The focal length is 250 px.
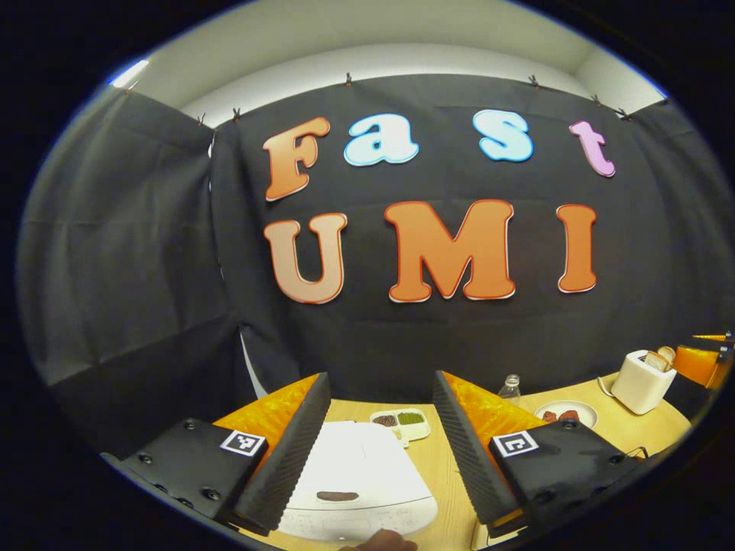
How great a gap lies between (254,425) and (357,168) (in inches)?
30.03

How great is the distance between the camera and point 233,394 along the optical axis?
0.808m

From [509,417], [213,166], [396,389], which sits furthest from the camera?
[213,166]

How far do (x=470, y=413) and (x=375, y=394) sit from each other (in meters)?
0.776

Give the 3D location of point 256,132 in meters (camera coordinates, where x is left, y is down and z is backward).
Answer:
(0.499, -0.715, -0.821)

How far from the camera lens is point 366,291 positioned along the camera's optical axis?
720 millimetres

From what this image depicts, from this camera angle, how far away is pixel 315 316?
0.803 m

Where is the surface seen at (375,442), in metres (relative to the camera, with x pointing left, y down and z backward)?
(-0.010, 0.339, -0.342)

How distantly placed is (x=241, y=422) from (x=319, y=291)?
2.334 ft

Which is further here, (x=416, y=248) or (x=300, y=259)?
(x=300, y=259)

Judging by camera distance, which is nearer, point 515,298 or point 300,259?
point 515,298

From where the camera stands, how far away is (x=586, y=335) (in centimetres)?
48.8

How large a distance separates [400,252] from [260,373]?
856 millimetres

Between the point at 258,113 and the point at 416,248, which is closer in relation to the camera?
the point at 416,248

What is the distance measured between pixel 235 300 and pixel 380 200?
725mm

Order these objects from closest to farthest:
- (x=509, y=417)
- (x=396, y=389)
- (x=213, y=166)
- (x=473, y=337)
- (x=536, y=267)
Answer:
(x=509, y=417)
(x=536, y=267)
(x=473, y=337)
(x=396, y=389)
(x=213, y=166)

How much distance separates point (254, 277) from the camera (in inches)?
36.00

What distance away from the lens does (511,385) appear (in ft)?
1.234

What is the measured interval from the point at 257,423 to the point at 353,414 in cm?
67.9

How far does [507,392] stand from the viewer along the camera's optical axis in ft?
1.231

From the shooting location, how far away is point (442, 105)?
589 mm

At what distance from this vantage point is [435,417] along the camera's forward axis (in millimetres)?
566

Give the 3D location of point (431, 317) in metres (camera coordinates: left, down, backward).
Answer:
(-0.179, 0.135, -0.659)
